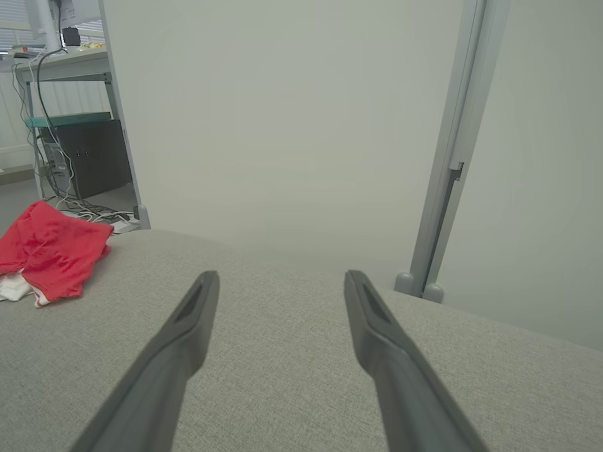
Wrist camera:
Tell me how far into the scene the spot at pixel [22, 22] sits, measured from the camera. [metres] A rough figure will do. 1.98 m.
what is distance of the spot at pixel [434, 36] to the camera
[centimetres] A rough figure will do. 58 cm.
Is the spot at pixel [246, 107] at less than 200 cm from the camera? Yes.
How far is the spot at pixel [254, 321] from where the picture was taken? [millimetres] 349 mm.
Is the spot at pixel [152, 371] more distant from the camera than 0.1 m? No.
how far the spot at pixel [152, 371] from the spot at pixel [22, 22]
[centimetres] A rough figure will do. 302 cm.
